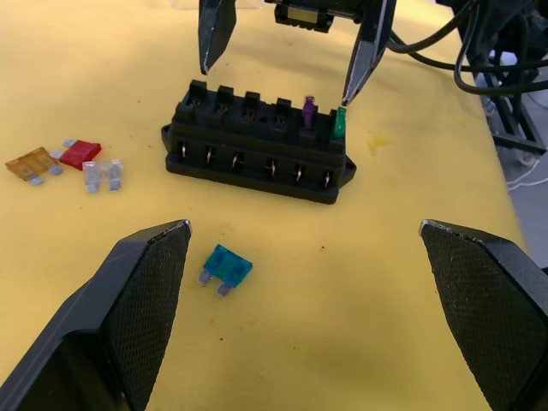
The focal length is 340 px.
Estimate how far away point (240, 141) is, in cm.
17.3
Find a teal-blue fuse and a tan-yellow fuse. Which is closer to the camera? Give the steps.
Teal-blue fuse: at (226, 266), depth ≈ 14.1 cm
Tan-yellow fuse: at (32, 163), depth ≈ 16.6 cm
Comparison: 14.1 < 16.6
Closer to the camera: teal-blue fuse
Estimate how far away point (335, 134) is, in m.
0.17
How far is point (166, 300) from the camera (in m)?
0.08
